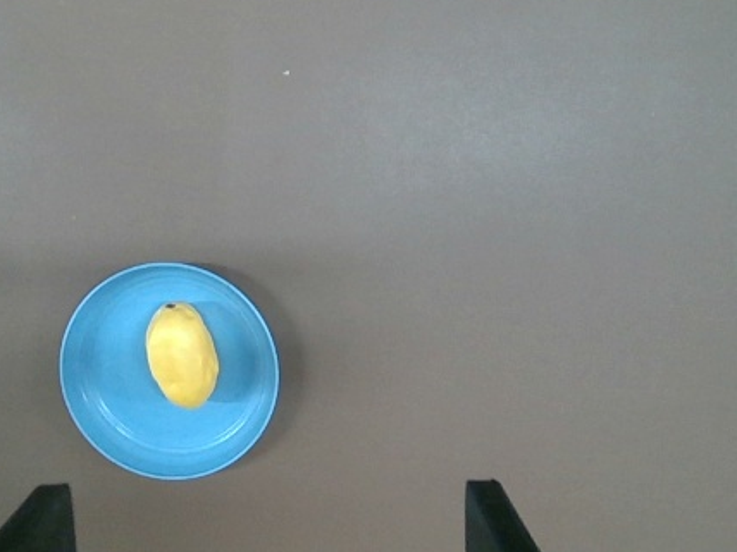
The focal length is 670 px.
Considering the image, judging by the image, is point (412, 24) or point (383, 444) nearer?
point (412, 24)

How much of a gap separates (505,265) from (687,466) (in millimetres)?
245

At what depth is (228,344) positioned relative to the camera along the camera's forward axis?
0.594 metres

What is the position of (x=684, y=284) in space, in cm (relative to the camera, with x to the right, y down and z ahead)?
(27.2, 0.7, 59.8)

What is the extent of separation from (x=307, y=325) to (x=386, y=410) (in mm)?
105

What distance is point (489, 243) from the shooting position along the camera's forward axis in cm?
59.1

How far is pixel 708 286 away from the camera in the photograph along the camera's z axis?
0.598 metres

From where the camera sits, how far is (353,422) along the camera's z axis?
612 mm

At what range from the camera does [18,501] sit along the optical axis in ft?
2.033

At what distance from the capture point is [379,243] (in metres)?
0.590

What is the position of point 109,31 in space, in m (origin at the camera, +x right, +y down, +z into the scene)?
(-0.228, -0.215, 0.561)

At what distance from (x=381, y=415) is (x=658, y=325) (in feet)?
0.836

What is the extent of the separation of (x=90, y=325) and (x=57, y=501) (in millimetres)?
482

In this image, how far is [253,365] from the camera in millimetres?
594

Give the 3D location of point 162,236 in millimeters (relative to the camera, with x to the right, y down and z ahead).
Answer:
(-185, -36, 586)

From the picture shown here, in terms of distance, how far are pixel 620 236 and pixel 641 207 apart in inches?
1.19

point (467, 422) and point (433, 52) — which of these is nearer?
point (433, 52)

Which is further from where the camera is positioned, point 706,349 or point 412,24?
point 706,349

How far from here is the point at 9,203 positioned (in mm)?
580

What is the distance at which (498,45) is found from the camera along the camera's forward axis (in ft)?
1.864

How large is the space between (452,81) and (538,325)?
0.226 meters
